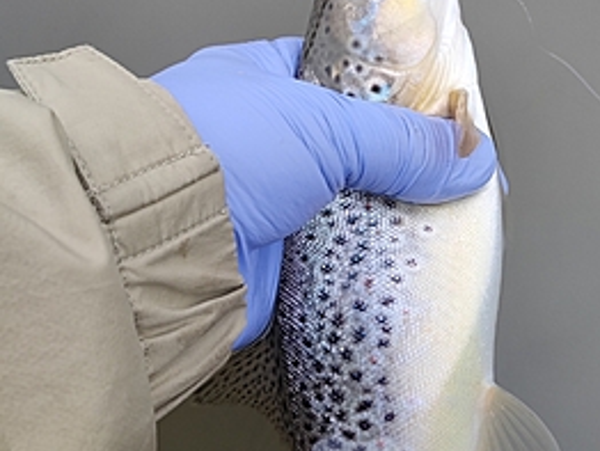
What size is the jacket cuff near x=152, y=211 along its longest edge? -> 11.6 centimetres
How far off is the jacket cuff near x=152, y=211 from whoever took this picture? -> 35.2 centimetres
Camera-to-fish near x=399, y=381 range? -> 45.9 centimetres
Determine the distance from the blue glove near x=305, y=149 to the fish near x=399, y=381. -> 10.3 centimetres
